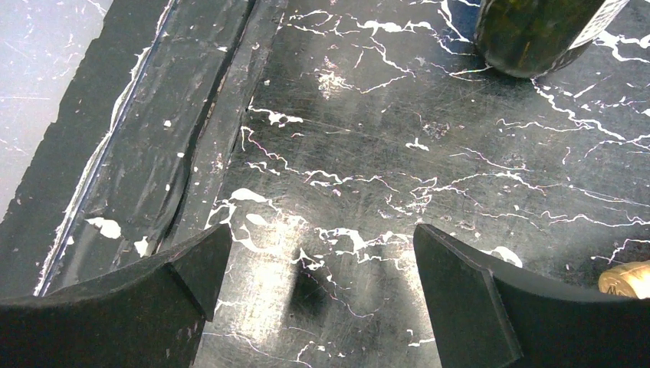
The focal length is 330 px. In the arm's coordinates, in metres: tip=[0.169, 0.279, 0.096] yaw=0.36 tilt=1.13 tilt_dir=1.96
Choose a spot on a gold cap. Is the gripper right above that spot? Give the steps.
Gold cap: pixel (624, 280)
Spot straight below the gripper: (329, 245)
Offset right in the image ≈ 0.149 m
Offset up in the image ≈ -0.025 m
Image right, in the arm's axes = (cos(yaw), sin(yaw)) = (cos(0.36), sin(0.36)) = (0.936, 0.352)
Image up, in the arm's axes = (-sin(yaw), cos(yaw)) = (-0.352, 0.936)
Move = offset right · image right + offset up · image up = 0.149 · (0.936, 0.352) + (-0.025) · (-0.352, 0.936) = (0.148, 0.029) m
Target = tip + move = (0.169, 0.279) + (0.148, 0.029) = (0.317, 0.308) m
Distance to move = √(0.148² + 0.029²) = 0.151 m
Lined up (within 0.02 m)? 0.151 ≥ 0.02, so no
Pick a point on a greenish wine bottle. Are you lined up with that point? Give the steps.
Greenish wine bottle: pixel (536, 34)
Spot straight below the gripper: (329, 245)
Offset right in the image ≈ 0.127 m
Offset up in the image ≈ 0.117 m
Image right, in the arm's axes = (cos(yaw), sin(yaw)) = (cos(0.36), sin(0.36)) = (0.936, 0.352)
Image up, in the arm's axes = (-sin(yaw), cos(yaw)) = (-0.352, 0.936)
Move = offset right · image right + offset up · image up = 0.127 · (0.936, 0.352) + 0.117 · (-0.352, 0.936) = (0.078, 0.154) m
Target = tip + move = (0.169, 0.279) + (0.078, 0.154) = (0.247, 0.433) m
Distance to move = √(0.078² + 0.154²) = 0.173 m
Lined up (within 0.02 m)? 0.173 ≥ 0.02, so no
